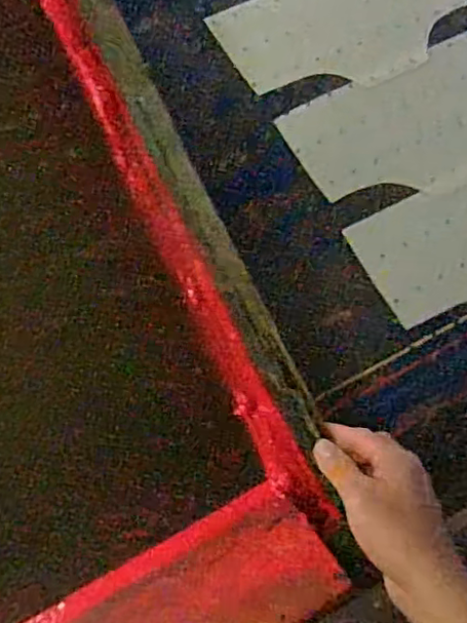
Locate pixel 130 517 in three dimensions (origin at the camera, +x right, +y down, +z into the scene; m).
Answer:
(-0.095, 0.187, 0.570)

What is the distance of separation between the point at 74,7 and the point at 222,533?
50.7 cm

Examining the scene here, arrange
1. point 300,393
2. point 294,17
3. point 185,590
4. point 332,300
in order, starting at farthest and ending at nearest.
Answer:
point 294,17, point 332,300, point 300,393, point 185,590

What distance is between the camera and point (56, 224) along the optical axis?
597 mm

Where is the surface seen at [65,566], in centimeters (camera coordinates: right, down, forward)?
(-15.1, 22.6, 55.5)

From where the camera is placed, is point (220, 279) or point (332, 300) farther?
point (332, 300)

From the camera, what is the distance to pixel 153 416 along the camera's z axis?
0.59 m

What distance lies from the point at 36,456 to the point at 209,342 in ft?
0.64

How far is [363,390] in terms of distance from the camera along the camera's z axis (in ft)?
1.97

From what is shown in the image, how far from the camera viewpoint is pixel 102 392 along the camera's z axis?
595 millimetres

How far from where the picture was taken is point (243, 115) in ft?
2.23

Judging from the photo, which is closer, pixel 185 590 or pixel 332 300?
pixel 185 590

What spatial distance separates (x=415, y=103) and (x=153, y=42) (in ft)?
1.02

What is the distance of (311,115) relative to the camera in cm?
70.4

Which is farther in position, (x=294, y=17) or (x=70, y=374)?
(x=294, y=17)

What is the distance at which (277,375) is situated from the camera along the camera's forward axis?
1.822 feet

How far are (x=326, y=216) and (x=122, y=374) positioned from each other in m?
0.27

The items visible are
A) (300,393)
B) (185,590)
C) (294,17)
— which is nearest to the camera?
(185,590)

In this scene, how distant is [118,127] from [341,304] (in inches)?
11.12

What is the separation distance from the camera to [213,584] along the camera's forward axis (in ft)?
1.63

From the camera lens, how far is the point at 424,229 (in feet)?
2.23

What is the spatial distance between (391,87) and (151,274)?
37.1cm

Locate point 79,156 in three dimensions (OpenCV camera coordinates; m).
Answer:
(-0.152, -0.153, 0.593)
